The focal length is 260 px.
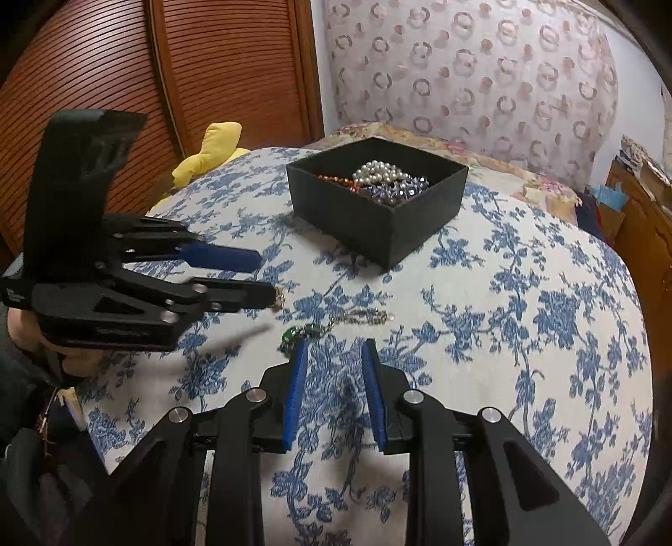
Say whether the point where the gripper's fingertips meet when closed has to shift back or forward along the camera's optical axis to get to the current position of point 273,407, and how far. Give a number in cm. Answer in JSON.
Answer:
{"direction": "back", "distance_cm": 5.3}

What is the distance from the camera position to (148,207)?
701 millimetres

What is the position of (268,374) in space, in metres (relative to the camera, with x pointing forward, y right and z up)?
(0.096, -0.026, -0.036)

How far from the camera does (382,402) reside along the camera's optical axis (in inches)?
3.11

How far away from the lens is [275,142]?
1072 mm

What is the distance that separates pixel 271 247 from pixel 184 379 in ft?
0.455

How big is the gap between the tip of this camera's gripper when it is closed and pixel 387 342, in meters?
0.045

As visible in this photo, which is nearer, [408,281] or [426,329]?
[426,329]

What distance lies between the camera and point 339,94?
180.7 centimetres

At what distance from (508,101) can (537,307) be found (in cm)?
195.3

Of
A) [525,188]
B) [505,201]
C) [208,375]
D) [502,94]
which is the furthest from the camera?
[502,94]

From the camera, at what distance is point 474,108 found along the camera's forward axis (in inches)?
53.42

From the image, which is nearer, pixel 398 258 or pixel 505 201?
pixel 398 258

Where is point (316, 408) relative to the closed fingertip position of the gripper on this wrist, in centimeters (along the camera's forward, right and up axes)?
(0.5, -1.1, -3.4)

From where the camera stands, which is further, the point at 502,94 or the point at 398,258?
the point at 502,94

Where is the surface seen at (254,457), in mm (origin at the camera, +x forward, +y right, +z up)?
(56, -22, -47)

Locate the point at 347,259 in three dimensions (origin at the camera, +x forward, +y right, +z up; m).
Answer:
(0.215, 0.011, 0.020)

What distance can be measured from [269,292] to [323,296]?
4.9cm

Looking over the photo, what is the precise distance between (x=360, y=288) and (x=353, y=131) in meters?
1.284

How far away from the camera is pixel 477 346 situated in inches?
5.88

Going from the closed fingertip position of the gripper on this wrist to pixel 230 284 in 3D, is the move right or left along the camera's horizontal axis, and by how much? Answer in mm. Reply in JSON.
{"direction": "left", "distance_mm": 59}

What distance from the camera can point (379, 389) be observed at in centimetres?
8.5

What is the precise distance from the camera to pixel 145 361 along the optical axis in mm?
157

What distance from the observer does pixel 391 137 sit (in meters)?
1.175

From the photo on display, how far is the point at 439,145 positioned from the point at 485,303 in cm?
127.7

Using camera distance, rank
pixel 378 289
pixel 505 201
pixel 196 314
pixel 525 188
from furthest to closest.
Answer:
pixel 525 188
pixel 505 201
pixel 378 289
pixel 196 314

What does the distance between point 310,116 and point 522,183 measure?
114.9 cm
